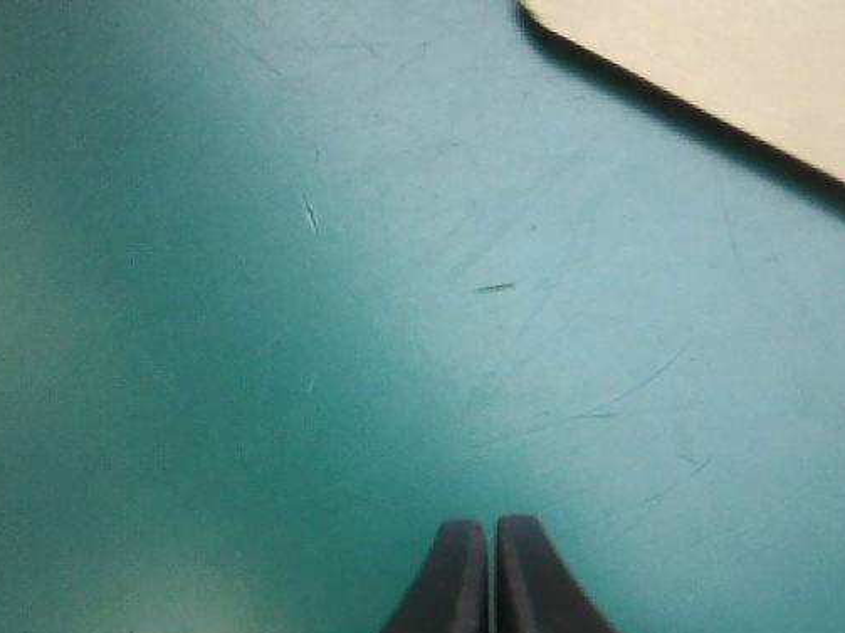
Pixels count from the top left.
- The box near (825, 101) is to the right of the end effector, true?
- Yes.
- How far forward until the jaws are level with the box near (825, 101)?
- 125 millimeters.
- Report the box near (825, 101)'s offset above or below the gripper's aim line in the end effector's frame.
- Up by 58 millimeters.
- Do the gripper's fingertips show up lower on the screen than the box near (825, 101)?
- Yes.
